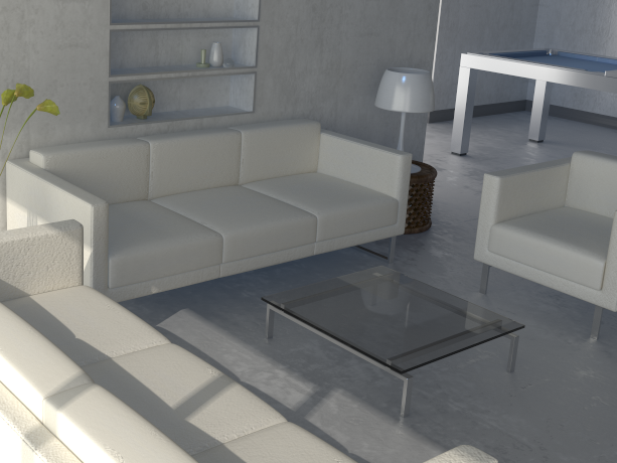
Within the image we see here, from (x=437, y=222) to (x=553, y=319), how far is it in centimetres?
141

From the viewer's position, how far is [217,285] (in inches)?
170

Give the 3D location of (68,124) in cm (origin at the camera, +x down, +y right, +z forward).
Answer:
(-51, -114, 417)

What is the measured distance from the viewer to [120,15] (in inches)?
174

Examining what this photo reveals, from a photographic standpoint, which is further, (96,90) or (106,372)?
(96,90)

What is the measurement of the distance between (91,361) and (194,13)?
258 centimetres

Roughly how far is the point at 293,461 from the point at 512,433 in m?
1.25

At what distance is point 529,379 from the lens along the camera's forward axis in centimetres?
365

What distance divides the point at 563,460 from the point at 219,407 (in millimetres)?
1285

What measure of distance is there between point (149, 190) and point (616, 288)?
7.07 ft

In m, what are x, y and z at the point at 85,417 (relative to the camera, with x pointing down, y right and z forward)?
(0.38, -0.46, 1.85)

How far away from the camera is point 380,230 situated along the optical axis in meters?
4.65

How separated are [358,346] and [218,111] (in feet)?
6.57

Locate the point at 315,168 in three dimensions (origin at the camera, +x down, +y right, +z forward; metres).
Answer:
(-0.36, 0.04, 5.06)

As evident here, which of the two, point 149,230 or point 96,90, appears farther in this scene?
point 96,90

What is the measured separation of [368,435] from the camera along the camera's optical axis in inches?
124

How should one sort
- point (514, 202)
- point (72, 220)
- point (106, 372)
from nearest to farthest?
point (106, 372) < point (72, 220) < point (514, 202)

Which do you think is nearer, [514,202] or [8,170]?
[8,170]

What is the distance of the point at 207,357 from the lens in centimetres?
359

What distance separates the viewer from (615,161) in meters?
4.50

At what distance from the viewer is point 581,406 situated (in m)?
3.49

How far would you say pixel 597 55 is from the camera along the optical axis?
747 centimetres

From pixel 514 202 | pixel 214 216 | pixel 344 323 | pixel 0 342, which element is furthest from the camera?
pixel 514 202
